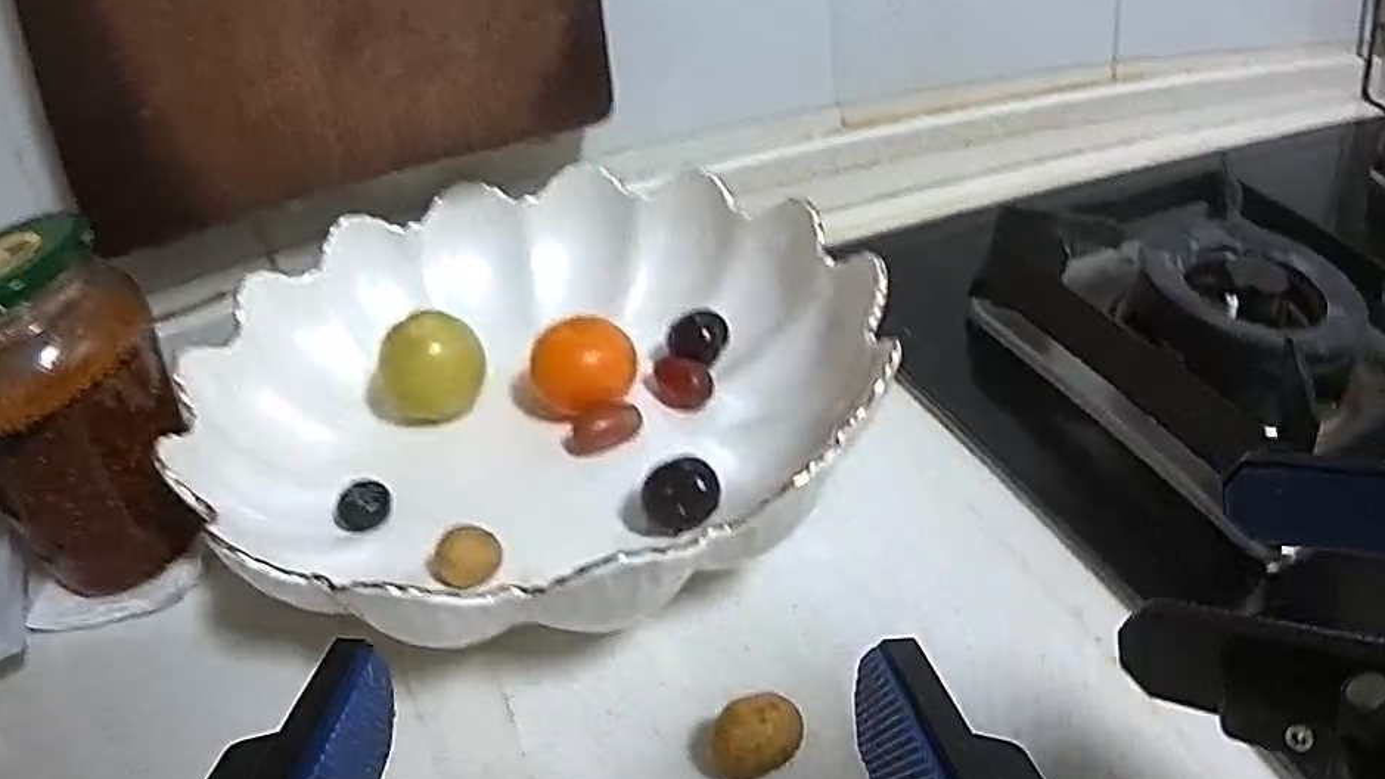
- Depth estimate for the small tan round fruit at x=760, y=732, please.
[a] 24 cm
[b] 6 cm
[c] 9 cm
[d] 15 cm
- a
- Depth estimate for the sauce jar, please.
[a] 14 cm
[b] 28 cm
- b
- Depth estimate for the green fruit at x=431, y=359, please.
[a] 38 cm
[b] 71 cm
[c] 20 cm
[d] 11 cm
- a
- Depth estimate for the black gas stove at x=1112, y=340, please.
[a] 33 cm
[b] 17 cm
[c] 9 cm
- a
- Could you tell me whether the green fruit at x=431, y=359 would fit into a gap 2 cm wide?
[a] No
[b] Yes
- a
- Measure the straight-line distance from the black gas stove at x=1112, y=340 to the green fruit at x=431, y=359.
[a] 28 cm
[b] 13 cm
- a
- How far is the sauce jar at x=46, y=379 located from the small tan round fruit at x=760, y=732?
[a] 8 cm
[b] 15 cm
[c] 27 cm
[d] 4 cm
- c
